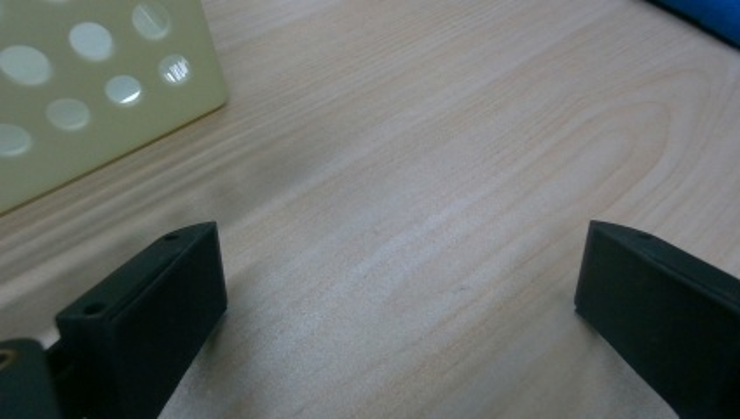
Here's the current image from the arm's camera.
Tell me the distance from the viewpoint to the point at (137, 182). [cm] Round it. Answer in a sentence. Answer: I'd say 12 centimetres.
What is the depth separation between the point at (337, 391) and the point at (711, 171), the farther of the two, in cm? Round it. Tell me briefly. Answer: Estimated 4 centimetres.
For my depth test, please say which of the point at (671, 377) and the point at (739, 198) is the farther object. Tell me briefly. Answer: Looks like the point at (739, 198).
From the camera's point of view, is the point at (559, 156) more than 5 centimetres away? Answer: yes
